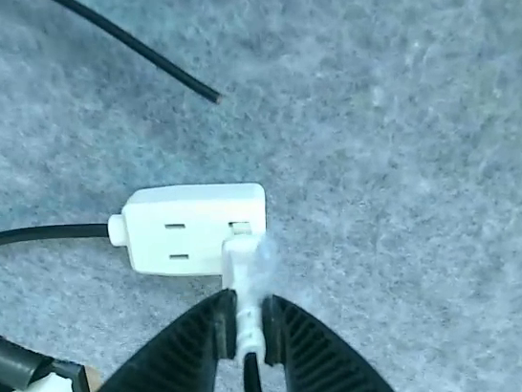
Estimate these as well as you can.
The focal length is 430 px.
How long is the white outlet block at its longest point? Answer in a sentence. I'd say 0.06m.
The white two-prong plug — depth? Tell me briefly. Roughly 0.13m from the viewpoint.
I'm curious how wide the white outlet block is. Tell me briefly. About 0.03m across.
